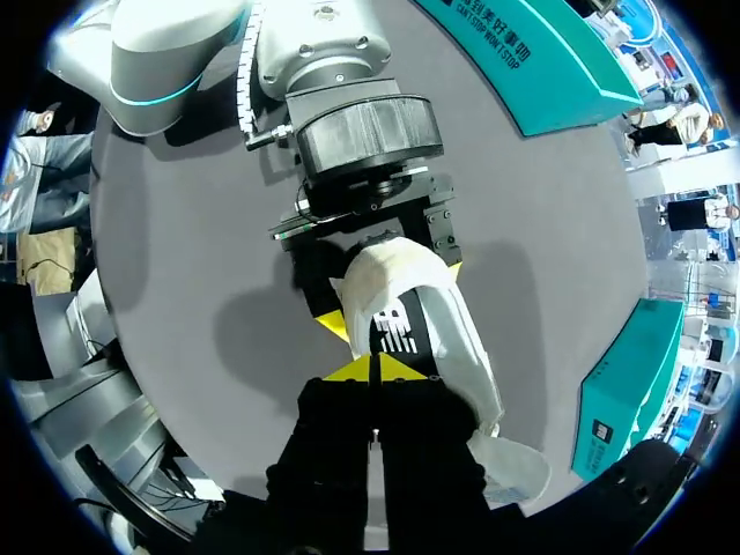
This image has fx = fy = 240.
Prompt: What distance separates point (x=404, y=98) from the camera?
A) 0.158 m B) 0.080 m
Response: B)

Prompt: is the black insole seen at (x=399, y=335) more distant from the lens than point (x=503, y=431)
A) Yes B) No
Response: B)

Prompt: How far off is point (x=468, y=275) from whoever took this picture?
A) 0.025 m B) 0.053 m C) 0.113 m D) 0.240 m
Response: D)

